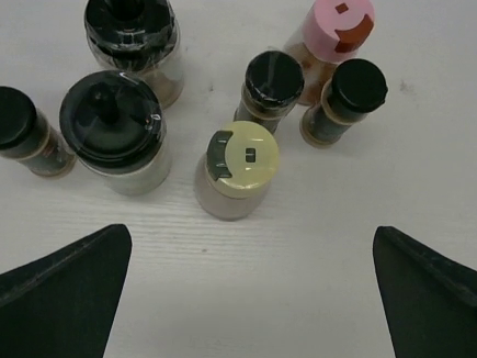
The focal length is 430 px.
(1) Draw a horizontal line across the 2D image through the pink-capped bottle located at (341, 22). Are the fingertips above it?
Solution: no
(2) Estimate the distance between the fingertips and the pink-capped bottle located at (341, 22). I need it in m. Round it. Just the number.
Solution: 0.21
